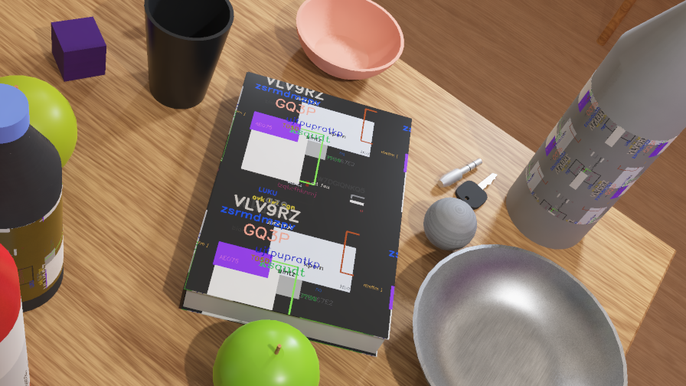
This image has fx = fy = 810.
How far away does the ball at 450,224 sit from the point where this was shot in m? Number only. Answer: 0.629
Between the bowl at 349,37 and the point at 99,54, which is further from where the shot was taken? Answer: bowl at 349,37
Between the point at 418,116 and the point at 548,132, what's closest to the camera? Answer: point at 418,116
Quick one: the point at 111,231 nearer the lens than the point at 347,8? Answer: Yep.
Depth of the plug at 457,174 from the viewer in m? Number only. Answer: 0.699
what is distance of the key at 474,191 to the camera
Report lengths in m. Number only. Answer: 0.701
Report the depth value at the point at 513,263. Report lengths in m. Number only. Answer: 0.637
